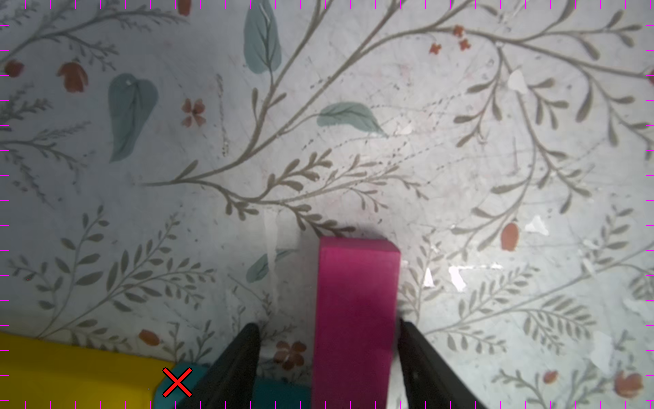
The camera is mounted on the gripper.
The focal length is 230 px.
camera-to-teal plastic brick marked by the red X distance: 9.4 cm.
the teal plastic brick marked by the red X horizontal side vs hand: Left.
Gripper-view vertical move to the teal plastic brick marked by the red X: Down.
